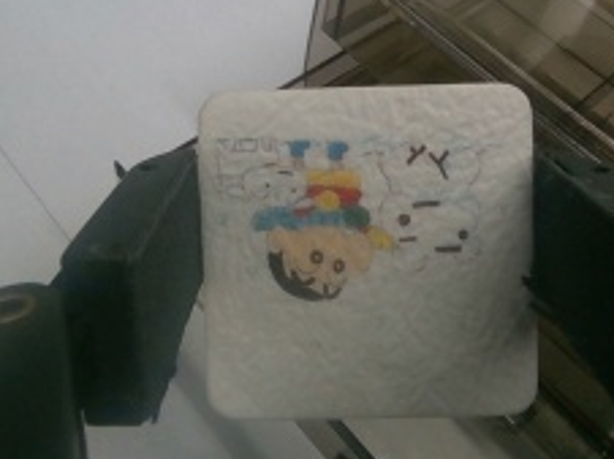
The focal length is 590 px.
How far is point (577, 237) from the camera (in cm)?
7.8
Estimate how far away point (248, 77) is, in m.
0.278
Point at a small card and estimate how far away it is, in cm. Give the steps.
Location: (365, 180)
Opposite edges: (364, 87), (371, 413)
Apparent span = √((371 − 364)² + (413 − 87)²) = 326 px
Physical span ≈ 4.7 cm
Depth = focal length × physical span / apparent span = 590 × 4.7 / 326 = 8.5 cm
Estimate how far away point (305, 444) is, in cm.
19.3
